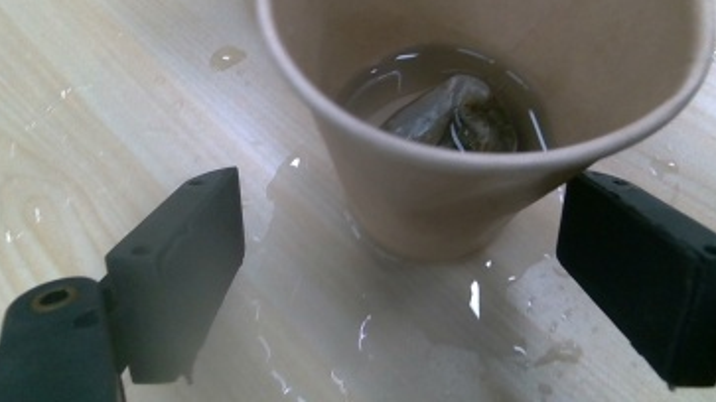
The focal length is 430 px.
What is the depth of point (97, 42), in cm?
18.2
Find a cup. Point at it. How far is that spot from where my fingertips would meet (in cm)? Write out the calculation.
Where the fingertips would meet: at (395, 198), depth ≈ 11.2 cm
Cup: at (578, 2), depth ≈ 9.4 cm
Forward = object depth − fingertip depth = 9.4 − 11.2 = -1.8 cm
Right of the fingertips ≈ 3.9 cm
Down from the fingertips ≈ -4.5 cm
Distance = √(forward² + right² + down²) = √((-1.8)² + 3.9² + (-4.5)²) = 6.2 cm
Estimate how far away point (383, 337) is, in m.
0.12
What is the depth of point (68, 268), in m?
0.13
